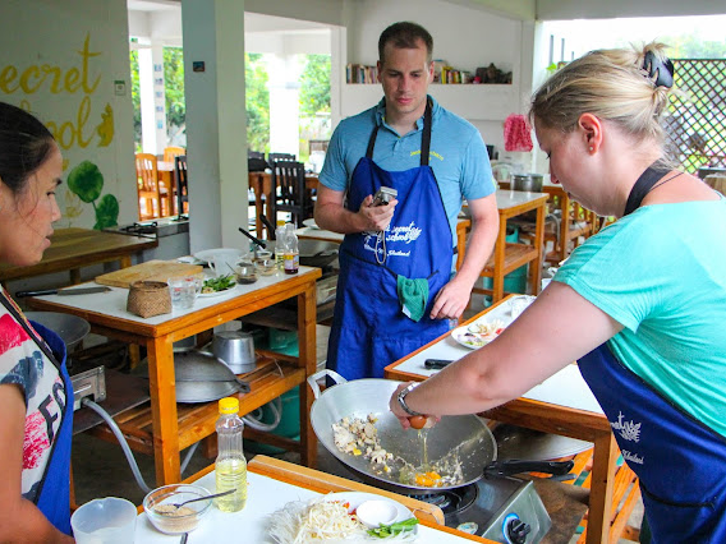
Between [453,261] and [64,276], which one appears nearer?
[453,261]

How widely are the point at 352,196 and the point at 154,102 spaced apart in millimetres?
10265

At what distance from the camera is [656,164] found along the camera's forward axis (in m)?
1.23

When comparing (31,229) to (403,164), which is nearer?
(31,229)

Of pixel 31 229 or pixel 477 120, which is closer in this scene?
pixel 31 229

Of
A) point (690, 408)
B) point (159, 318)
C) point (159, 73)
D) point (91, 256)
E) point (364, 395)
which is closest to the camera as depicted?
point (690, 408)

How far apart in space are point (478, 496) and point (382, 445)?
0.31 meters

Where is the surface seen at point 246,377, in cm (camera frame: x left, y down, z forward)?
(49, 44, 298)

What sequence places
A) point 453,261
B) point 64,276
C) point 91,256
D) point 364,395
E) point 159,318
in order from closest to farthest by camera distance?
1. point 364,395
2. point 159,318
3. point 453,261
4. point 91,256
5. point 64,276

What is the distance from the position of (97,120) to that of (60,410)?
5.04 m

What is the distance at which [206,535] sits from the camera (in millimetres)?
1292

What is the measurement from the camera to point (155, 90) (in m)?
11.9

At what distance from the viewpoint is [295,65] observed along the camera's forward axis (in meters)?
13.9

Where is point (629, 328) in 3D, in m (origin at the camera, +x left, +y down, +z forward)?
(-0.43, 0.09, 1.14)

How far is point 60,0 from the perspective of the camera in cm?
546

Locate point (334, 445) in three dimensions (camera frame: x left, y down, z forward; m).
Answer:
(0.07, 0.43, 1.74)

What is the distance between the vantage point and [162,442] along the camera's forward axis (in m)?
2.39

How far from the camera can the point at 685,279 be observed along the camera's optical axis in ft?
3.66

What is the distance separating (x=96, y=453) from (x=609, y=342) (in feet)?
9.87

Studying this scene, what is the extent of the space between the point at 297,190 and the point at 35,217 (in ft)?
24.1

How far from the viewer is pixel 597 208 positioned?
51.8 inches

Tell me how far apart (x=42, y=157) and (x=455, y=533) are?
1.02 metres

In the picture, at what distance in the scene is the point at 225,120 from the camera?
4.69 meters
